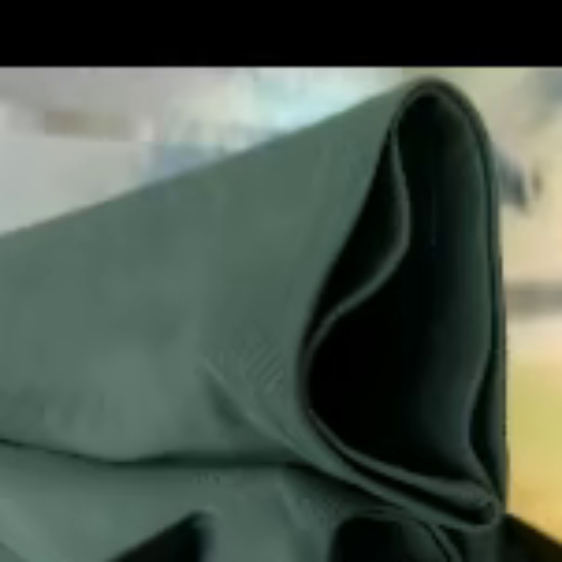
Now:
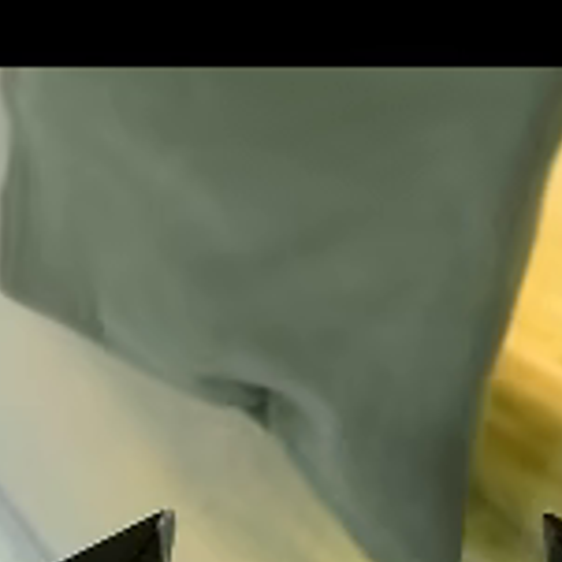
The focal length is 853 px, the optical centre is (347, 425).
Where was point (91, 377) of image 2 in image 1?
out of view
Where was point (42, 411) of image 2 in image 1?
out of view
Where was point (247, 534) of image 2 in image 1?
out of view
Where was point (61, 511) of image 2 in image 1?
out of view
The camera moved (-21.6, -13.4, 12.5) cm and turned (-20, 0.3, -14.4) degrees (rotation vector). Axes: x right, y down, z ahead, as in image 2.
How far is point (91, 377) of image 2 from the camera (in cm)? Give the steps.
Same point in image 1: out of view, so can't triangulate
Depth ≈ 48.3 cm
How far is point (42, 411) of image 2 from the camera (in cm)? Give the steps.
Same point in image 1: out of view, so can't triangulate
Depth ≈ 55.3 cm
